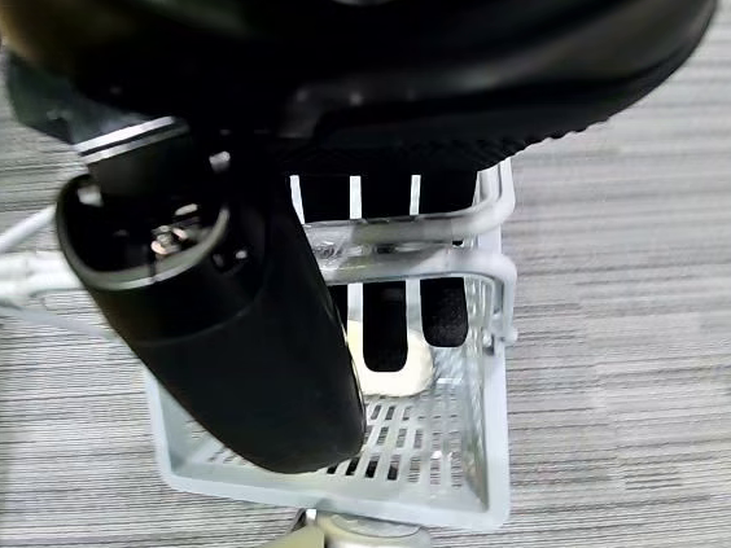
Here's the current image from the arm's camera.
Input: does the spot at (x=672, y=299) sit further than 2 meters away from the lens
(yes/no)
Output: no
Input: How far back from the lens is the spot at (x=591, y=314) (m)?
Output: about 0.65 meters
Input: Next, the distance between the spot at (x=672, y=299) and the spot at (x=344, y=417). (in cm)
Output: about 78 centimeters
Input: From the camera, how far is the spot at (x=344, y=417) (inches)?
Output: about 3 inches
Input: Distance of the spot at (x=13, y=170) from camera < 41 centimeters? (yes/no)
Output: no
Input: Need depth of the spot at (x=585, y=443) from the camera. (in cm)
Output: about 58 centimeters
